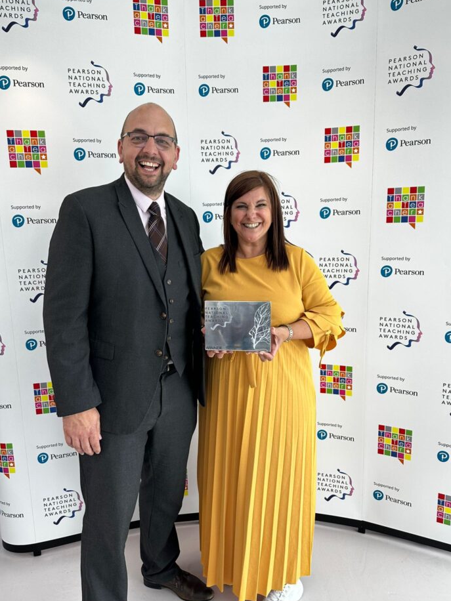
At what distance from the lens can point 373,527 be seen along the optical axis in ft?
9.57

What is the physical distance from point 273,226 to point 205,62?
118 centimetres

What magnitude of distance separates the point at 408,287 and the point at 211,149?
1320mm

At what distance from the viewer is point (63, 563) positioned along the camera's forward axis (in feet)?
8.83

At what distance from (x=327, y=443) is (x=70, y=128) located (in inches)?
90.3

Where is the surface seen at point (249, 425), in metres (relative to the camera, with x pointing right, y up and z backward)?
(0.10, -0.53, -2.06)

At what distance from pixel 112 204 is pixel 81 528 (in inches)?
81.1

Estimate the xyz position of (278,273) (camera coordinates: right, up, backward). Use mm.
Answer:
(225, 112, -2063)

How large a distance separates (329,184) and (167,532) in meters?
1.98

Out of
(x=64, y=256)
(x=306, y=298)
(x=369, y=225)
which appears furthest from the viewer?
(x=369, y=225)

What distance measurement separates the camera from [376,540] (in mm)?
2859

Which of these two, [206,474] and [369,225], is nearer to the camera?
[206,474]

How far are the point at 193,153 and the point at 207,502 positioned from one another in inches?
72.1

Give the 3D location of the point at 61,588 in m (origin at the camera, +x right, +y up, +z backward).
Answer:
(-0.85, -1.49, -2.49)

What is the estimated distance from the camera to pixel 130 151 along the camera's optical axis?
1946 mm

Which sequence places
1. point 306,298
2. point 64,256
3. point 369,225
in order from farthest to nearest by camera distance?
1. point 369,225
2. point 306,298
3. point 64,256

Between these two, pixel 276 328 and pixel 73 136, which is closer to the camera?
pixel 276 328

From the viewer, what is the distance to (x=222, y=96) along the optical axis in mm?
2684

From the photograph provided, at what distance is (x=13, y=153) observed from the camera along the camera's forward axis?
2.42 meters

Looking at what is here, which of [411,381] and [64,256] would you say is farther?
[411,381]

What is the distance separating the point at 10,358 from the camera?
2.57m

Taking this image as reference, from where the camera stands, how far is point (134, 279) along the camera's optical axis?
1856 mm

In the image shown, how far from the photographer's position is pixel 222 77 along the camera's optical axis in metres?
2.67
